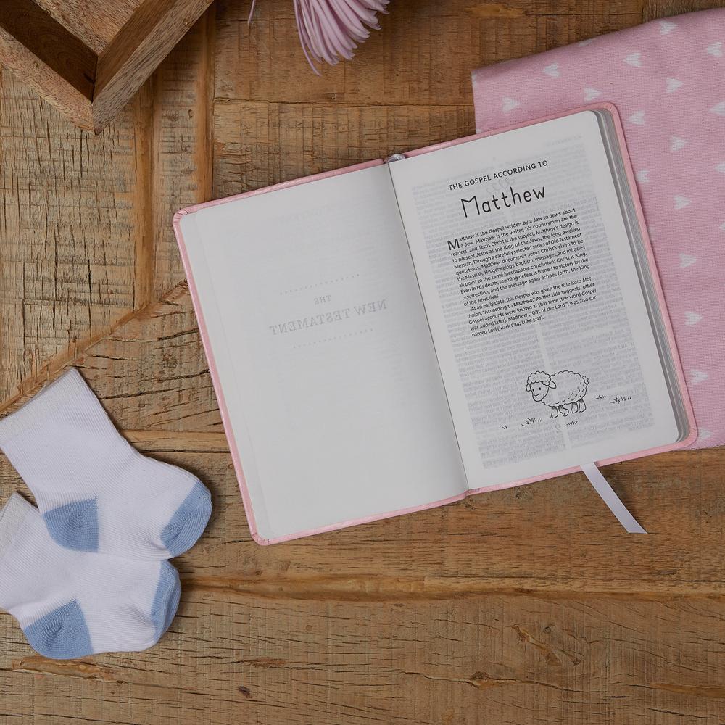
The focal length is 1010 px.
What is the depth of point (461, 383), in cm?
48.8
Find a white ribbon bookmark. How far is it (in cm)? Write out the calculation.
Position in the image: (611, 499)
Edges: (583, 463), (637, 533)
Apparent size = sqrt((637 - 583)**2 + (533 - 463)**2) = 88 px
Actual size ~ 4.3 cm
Depth = focal length * actual size / apparent size = 1010 * 4.3 / 88 = 49.4 cm
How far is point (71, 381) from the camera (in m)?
0.51
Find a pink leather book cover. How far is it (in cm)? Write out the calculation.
Position in the image: (474, 491)
Edges: (213, 382), (659, 280)
Apparent size = sqrt((659 - 213)**2 + (382 - 280)**2) = 458 px
Actual size ~ 22.2 cm
Depth = focal length * actual size / apparent size = 1010 * 22.2 / 458 = 49.0 cm
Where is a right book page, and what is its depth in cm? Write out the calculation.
Position in the image: (537, 302)
Edges: (491, 137), (578, 465)
Apparent size = sqrt((578 - 491)**2 + (465 - 137)**2) = 339 px
Actual size ~ 16.3 cm
Depth = focal length * actual size / apparent size = 1010 * 16.3 / 339 = 48.6 cm
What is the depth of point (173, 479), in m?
0.51
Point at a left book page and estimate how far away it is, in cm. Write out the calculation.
Position in the image: (321, 353)
Edges: (278, 191), (365, 518)
Apparent size = sqrt((365 - 278)**2 + (518 - 191)**2) = 338 px
Actual size ~ 16.4 cm
Depth = focal length * actual size / apparent size = 1010 * 16.4 / 338 = 49.0 cm
